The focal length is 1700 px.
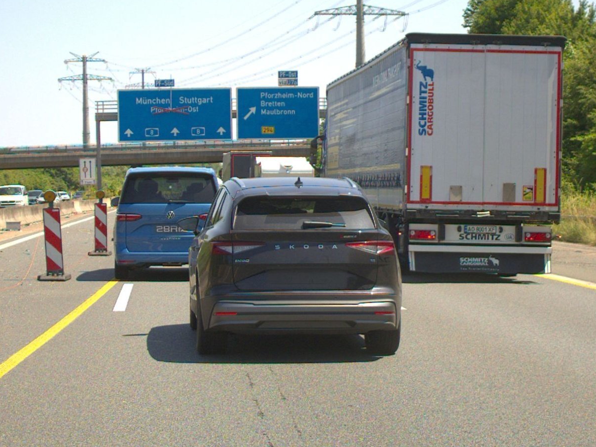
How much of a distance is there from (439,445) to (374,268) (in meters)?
4.25

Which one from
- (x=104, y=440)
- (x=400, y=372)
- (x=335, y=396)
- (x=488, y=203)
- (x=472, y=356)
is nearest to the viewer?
(x=104, y=440)

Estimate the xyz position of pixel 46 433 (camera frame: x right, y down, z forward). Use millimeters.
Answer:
(-1544, 1283, 10417)

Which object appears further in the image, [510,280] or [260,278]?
[510,280]

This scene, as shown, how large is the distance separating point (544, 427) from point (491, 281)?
56.6 feet

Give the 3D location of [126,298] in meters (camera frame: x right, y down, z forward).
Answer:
(-2.36, 1.02, 23.46)

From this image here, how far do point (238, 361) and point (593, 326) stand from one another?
5720 millimetres

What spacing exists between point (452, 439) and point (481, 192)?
1687cm

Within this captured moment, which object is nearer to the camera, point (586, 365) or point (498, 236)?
point (586, 365)

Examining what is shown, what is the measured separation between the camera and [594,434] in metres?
10.7

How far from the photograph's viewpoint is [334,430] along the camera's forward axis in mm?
10788

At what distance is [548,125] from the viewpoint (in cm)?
2712

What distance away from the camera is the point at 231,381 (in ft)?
44.0

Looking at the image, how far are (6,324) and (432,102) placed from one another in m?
10.3

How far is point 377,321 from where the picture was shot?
561 inches

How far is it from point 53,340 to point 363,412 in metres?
5.91

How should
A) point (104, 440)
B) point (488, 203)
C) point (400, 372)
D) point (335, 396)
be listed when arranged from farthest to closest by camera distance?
point (488, 203), point (400, 372), point (335, 396), point (104, 440)

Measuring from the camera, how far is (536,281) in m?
28.3

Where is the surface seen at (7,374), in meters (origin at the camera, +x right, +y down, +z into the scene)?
(-2.34, 1.21, 13.66)

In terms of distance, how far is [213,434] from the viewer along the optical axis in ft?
34.4

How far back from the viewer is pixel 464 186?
27053mm

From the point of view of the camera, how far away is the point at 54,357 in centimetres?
1508
